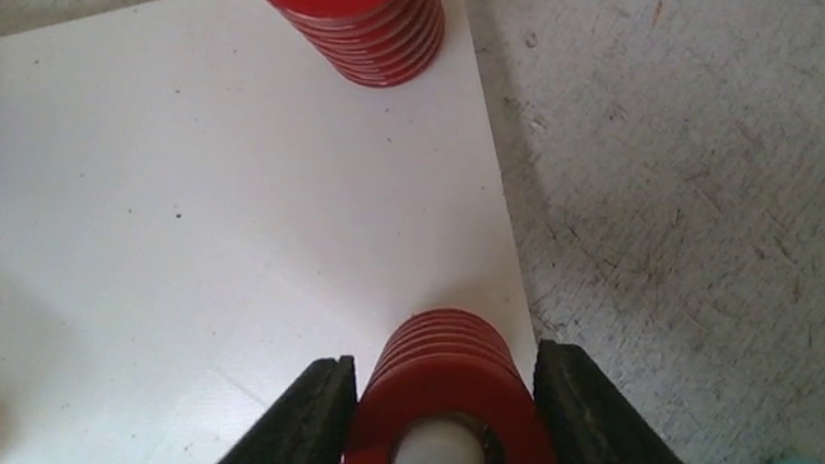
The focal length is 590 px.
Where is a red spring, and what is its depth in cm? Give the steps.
Location: (443, 366)
Endpoints: (352, 425), (542, 425)
Span in pixels = 542 − 352 = 190 px
Real span ≈ 2.8 cm
Distance from the camera = focal length × real span / span in pixels = 590 × 2.8 / 190 = 8.7 cm
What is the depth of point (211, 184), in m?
0.152
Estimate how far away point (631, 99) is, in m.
0.150
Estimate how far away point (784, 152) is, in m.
0.148
